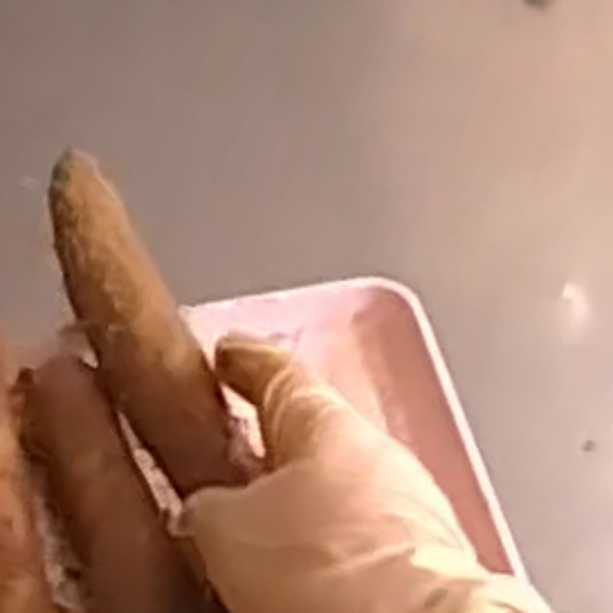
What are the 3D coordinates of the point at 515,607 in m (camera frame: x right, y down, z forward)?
(0.050, 0.073, 0.372)

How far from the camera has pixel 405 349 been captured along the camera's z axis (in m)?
0.586

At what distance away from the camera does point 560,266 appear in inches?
30.90

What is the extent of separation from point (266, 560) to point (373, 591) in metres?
0.035

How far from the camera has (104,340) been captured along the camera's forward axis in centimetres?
54.0

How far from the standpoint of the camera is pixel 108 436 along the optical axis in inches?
20.59

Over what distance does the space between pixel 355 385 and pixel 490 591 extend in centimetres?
21.1

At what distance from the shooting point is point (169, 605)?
0.483 metres

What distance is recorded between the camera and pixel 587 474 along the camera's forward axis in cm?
69.5

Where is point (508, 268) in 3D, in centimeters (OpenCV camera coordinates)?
(10.1, -1.9, 78.0)

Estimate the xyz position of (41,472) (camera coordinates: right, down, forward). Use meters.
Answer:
(-0.094, 0.059, 0.544)

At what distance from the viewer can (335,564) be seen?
393 mm

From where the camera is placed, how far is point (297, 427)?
17.38 inches

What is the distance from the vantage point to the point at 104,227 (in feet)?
1.898
